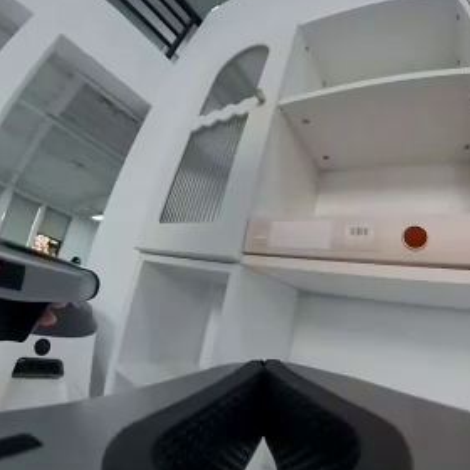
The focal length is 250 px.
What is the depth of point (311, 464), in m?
0.073
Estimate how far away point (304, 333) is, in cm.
52.7
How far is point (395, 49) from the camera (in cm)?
50.2
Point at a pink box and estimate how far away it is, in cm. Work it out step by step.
Pixel: (376, 235)
Opposite edges: (369, 217), (369, 261)
Apparent span = 261 − 217 = 44 px
Actual span ≈ 5.1 cm
Depth = focal length × actual span / apparent span = 250 × 5.1 / 44 = 29.0 cm
